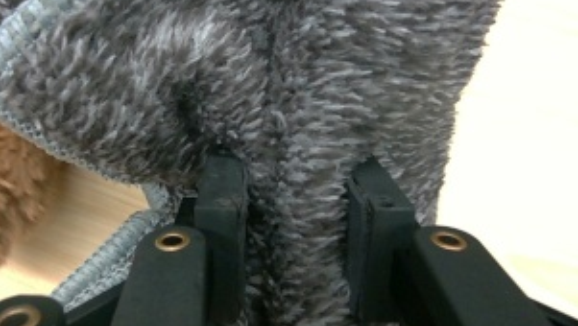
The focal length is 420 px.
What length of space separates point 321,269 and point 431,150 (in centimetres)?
3.9

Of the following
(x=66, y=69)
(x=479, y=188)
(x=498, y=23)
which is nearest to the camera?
(x=66, y=69)

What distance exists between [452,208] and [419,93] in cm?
15.8

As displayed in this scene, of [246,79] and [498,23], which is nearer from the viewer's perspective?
[246,79]

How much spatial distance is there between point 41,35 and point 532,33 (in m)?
0.300

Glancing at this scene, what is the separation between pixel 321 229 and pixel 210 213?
0.083ft

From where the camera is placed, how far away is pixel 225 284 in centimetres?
8.0

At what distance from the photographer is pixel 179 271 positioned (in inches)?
2.54

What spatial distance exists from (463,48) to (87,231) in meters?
0.187

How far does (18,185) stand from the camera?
16.3 centimetres

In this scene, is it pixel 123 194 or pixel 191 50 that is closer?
pixel 191 50

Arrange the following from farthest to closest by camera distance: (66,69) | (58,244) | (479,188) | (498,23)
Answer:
(498,23)
(479,188)
(58,244)
(66,69)

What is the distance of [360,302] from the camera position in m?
0.086

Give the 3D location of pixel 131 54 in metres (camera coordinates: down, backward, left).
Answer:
(-0.023, -0.084, 0.033)

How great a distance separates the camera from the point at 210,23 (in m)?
0.086

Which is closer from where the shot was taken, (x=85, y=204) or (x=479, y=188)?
(x=85, y=204)

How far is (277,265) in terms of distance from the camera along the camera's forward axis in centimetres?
9.3

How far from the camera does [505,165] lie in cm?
24.5

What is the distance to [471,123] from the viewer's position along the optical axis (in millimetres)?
252

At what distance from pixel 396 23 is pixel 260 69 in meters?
0.029

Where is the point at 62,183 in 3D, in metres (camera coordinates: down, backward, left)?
(0.011, -0.208, 0.118)

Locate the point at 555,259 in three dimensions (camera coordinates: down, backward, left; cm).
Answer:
(5.0, -22.9, -13.6)

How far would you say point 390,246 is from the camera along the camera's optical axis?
8.1cm
